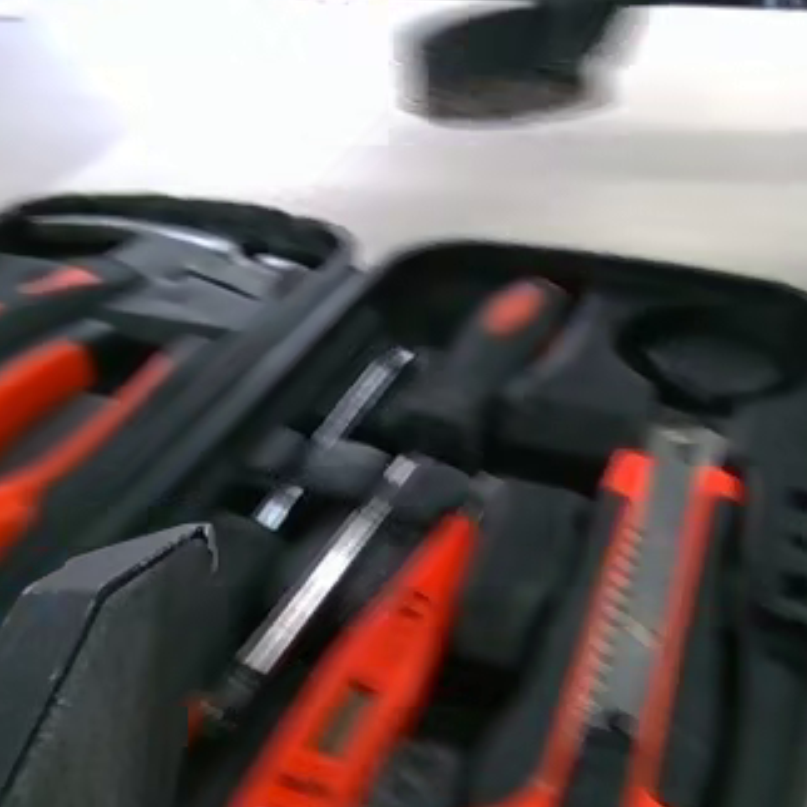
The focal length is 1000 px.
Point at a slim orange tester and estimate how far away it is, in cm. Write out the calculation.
Position in the image: (327, 770)
Opposite edges: (283, 717), (380, 769)
Span in pixels = sqrt((380 - 283)^2 + (769 - 717)^2) = 110 px
Real span: about 1.9 cm
Depth = focal length * real span / span in pixels = 1000 * 1.9 / 110 = 17.3 cm
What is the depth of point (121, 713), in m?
0.076
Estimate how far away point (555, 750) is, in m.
0.165
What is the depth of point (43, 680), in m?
0.068
